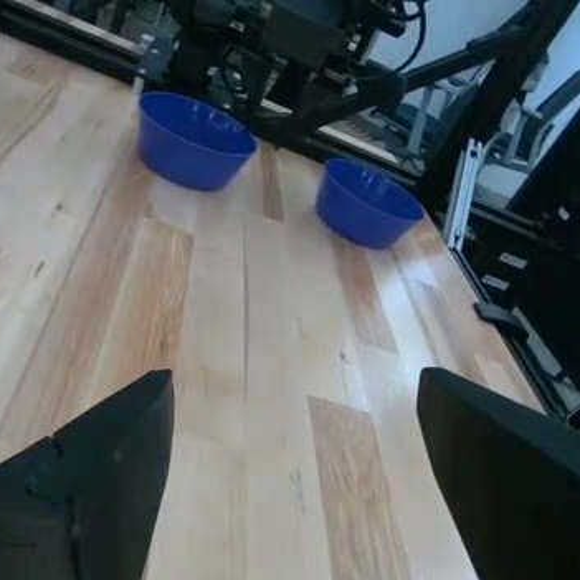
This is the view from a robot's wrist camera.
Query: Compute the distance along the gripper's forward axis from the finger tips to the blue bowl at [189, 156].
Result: Looks like 15.6 inches.
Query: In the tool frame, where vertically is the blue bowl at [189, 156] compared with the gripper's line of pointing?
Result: Target offset 0.6 inches up.
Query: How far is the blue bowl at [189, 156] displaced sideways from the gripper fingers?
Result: Just about 2.7 inches left.
